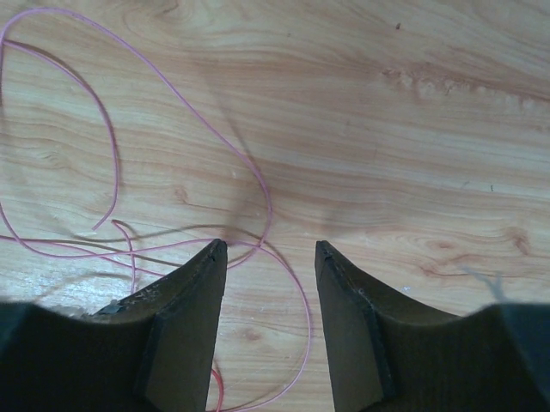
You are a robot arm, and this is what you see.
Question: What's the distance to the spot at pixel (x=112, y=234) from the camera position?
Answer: 0.153m

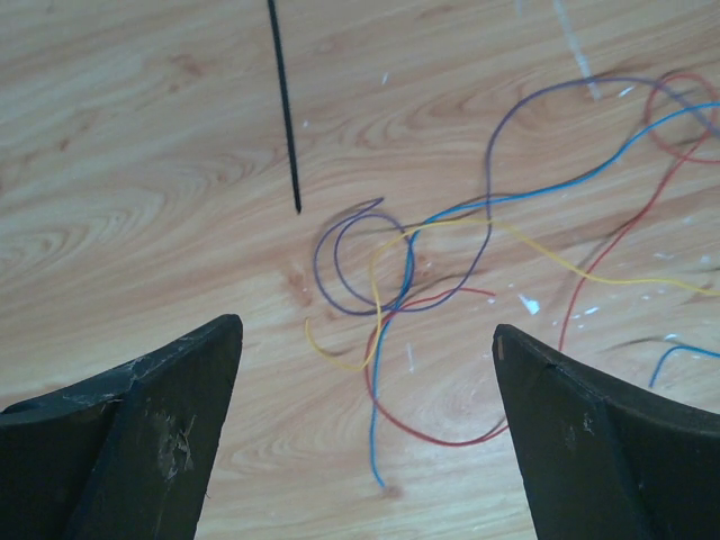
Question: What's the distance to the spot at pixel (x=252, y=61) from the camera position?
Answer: 0.316m

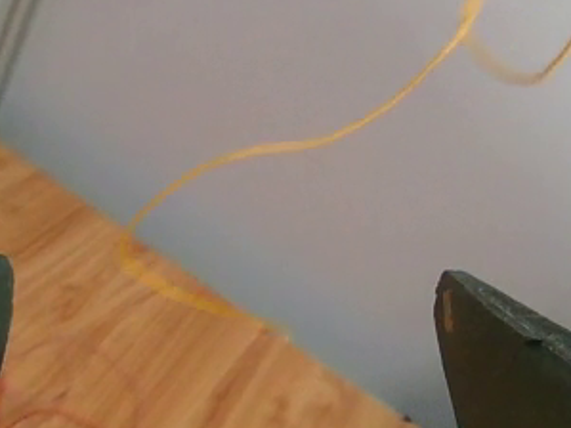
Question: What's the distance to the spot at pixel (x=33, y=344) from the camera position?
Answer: 0.649m

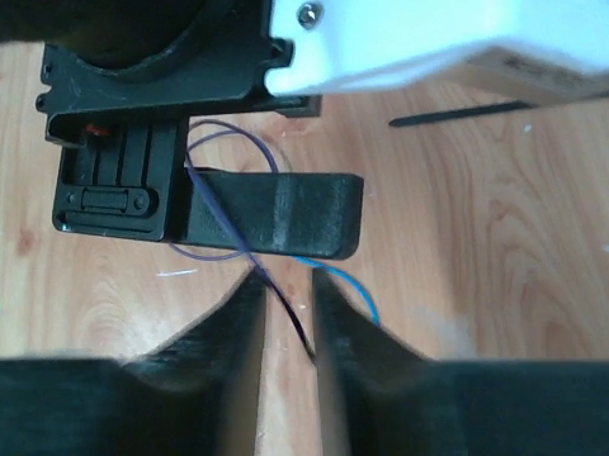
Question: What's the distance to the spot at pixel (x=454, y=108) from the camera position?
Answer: 0.243m

